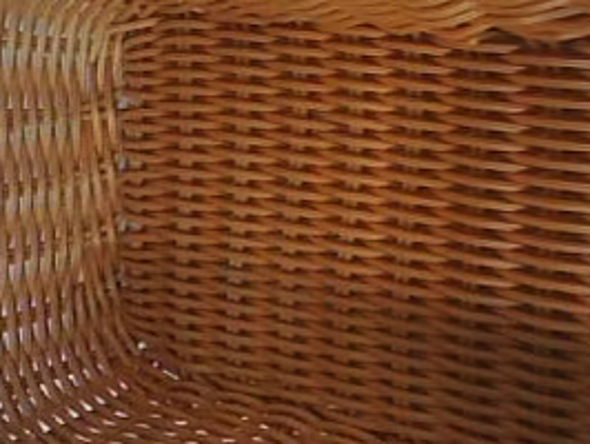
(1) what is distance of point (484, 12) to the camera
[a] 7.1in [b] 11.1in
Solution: b
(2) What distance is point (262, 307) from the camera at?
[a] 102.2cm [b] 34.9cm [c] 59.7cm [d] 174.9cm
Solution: b
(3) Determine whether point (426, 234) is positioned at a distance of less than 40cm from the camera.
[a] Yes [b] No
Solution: a
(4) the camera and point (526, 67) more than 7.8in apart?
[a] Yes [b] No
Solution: a
